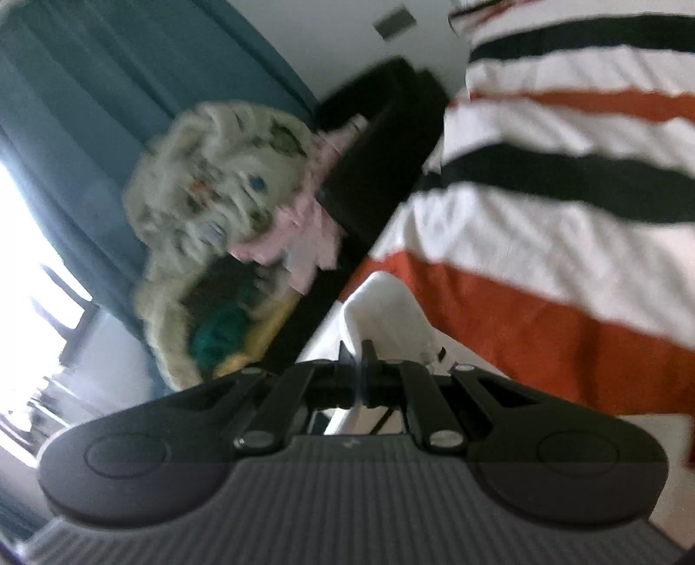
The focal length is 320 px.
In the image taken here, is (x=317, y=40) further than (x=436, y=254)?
Yes

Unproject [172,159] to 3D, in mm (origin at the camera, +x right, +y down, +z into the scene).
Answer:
(-604, -375, 913)

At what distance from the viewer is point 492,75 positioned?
0.495 m

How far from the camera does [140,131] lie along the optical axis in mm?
1090

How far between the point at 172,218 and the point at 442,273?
1030 mm

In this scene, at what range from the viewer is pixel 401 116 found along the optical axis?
96.3 cm

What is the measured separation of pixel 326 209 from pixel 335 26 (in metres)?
0.897

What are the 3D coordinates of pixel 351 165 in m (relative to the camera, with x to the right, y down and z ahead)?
(-0.005, -0.298, 0.879)

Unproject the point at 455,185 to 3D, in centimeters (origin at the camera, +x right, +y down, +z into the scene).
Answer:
(13.1, -11.0, 38.8)

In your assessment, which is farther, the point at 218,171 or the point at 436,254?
the point at 218,171

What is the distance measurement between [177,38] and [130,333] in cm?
137.3

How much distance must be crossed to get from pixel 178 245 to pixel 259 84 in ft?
3.014

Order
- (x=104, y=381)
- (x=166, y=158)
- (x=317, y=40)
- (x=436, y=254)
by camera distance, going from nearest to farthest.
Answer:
(x=436, y=254), (x=166, y=158), (x=104, y=381), (x=317, y=40)

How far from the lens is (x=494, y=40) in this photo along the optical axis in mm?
518

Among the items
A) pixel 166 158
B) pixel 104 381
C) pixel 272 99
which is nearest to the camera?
pixel 166 158

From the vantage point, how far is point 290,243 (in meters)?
0.945

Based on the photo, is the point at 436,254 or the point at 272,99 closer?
the point at 436,254

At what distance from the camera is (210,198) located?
3.249ft

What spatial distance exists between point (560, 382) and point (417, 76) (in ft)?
3.969

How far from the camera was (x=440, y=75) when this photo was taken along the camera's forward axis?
108.1 centimetres

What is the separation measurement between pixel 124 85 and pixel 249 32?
68.3 cm

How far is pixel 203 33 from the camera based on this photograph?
1.147 metres

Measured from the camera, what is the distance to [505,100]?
0.397 meters
